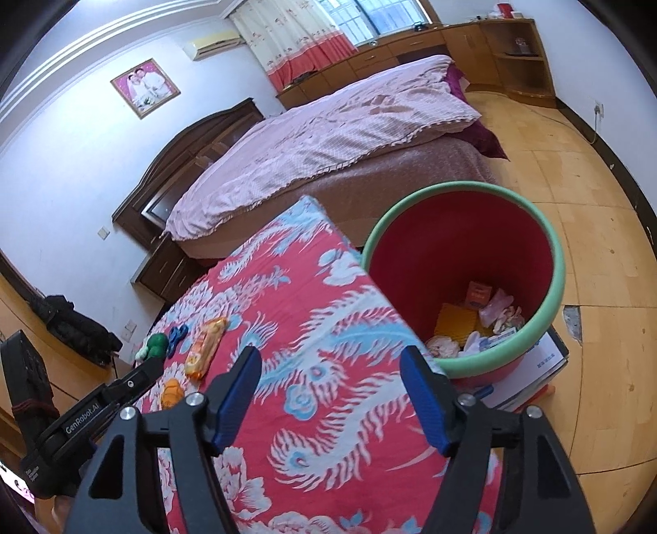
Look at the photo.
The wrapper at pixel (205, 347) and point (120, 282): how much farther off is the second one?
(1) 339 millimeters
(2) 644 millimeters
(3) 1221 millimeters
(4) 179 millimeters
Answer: 3
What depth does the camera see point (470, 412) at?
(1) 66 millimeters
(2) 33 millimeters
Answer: 1
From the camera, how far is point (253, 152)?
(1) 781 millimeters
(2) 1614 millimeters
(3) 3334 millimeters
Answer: 2
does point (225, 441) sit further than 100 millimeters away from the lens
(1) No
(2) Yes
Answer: 1
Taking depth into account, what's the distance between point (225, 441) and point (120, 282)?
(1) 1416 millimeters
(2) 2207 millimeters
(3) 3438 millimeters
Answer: 2
